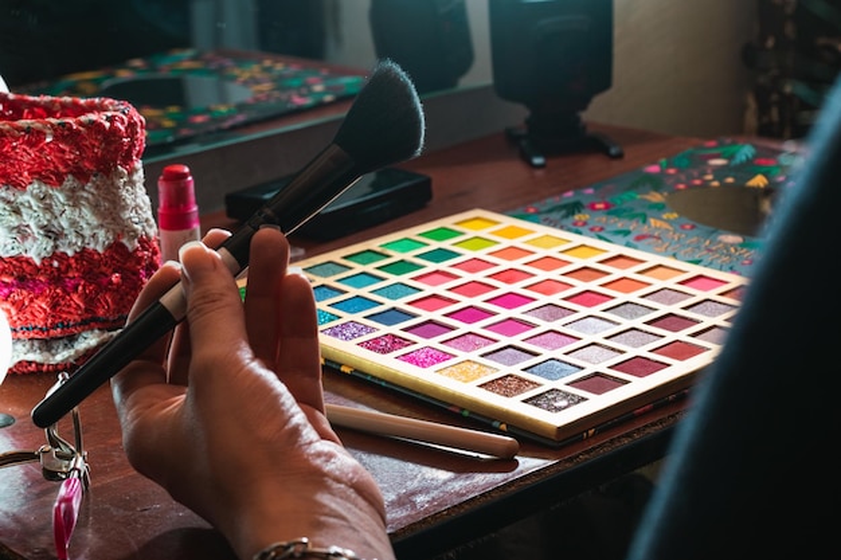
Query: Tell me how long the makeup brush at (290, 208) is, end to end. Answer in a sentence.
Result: In the real world, the longest dimension of the makeup brush at (290, 208) is about 0.175 m.
